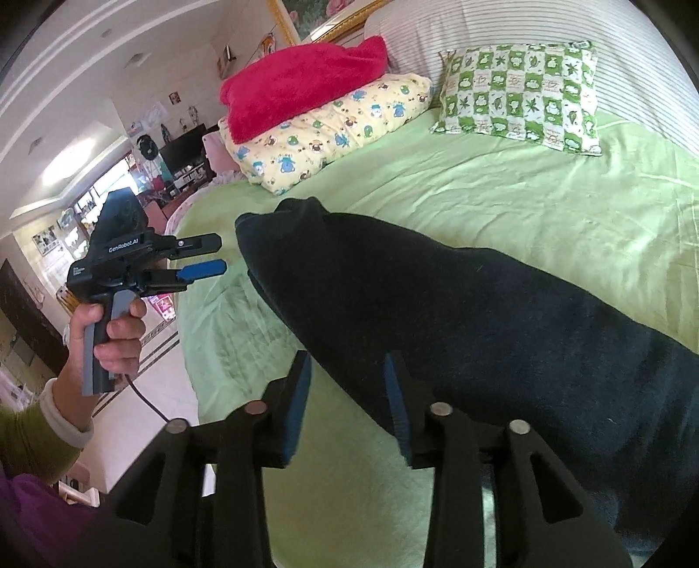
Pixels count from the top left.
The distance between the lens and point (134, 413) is 1297 millimeters.
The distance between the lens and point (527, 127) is 312 millimeters.
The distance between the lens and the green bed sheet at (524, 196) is 249 millimeters.
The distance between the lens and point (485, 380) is 127 millimeters.
